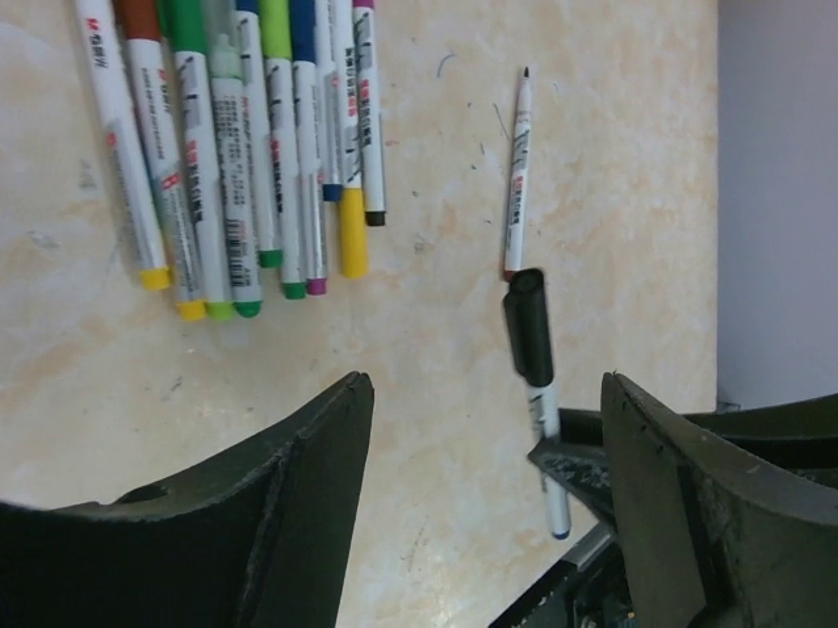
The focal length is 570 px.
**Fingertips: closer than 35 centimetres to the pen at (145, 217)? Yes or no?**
Yes.

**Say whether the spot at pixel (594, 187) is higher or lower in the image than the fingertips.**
Higher.

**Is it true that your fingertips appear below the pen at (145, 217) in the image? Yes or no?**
Yes.

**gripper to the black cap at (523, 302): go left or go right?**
right

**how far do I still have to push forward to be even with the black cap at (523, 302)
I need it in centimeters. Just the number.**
3.0

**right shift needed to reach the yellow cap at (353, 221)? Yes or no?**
No.

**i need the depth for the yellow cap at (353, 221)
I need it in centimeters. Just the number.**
26.8

